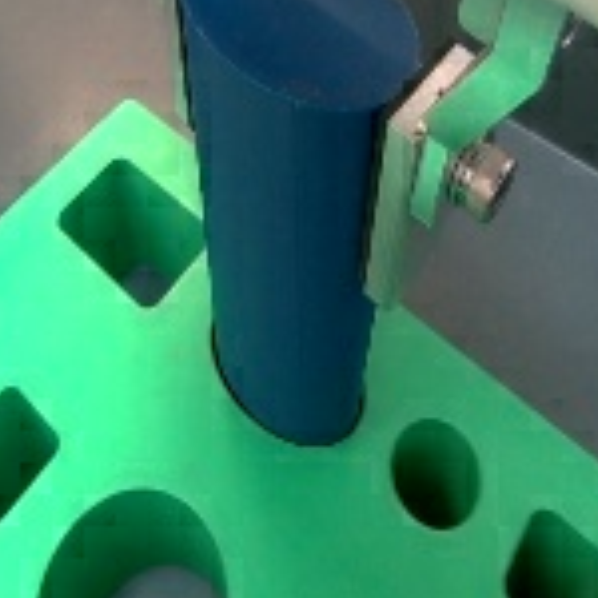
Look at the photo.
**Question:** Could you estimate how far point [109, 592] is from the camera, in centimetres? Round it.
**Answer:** The depth is 21 cm.

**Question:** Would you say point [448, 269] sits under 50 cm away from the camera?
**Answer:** Yes

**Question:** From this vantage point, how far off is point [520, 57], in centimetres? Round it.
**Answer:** Point [520, 57] sits about 10 cm away.

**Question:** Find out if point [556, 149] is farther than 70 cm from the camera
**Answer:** No

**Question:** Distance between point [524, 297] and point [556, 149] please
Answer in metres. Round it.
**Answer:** Around 0.08 m, point to point.

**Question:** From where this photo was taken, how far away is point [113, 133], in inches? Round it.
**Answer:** I'd estimate 10 in.

